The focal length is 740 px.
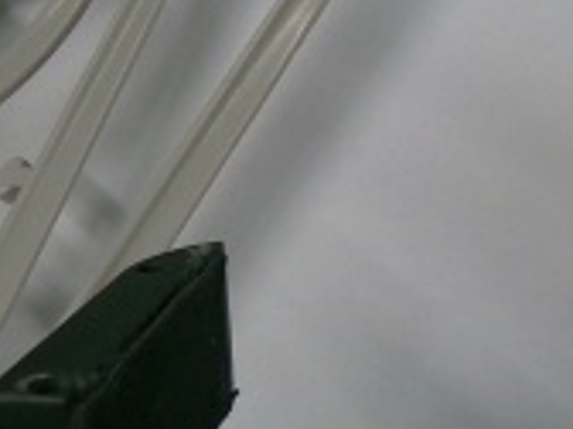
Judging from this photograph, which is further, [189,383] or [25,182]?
[25,182]

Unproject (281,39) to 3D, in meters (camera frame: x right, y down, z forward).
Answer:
(0.000, -0.046, 0.200)

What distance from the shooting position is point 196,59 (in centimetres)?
20.9

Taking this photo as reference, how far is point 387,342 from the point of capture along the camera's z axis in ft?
0.493

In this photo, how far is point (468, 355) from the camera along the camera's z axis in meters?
0.143

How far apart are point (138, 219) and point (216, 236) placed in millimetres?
20

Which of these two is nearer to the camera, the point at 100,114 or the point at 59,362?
the point at 59,362

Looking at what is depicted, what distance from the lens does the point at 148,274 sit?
0.089m

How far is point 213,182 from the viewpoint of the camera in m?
0.185

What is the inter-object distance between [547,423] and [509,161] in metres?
0.060

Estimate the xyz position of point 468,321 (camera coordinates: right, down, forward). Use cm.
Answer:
(3.7, 2.2, 14.6)

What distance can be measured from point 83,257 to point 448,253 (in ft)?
0.282

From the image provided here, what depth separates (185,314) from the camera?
0.275 feet

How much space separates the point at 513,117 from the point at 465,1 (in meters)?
0.041

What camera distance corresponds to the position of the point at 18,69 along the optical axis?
0.613 feet

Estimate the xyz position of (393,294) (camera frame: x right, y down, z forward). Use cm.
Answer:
(2.3, 1.7, 15.5)

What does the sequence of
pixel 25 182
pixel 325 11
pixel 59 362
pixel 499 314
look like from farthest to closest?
pixel 325 11, pixel 25 182, pixel 499 314, pixel 59 362

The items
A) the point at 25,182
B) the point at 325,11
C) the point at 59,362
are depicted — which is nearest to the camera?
the point at 59,362

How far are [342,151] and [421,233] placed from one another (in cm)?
3.1

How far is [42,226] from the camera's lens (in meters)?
0.167

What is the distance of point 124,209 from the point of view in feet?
0.623

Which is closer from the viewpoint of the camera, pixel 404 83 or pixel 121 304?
pixel 121 304
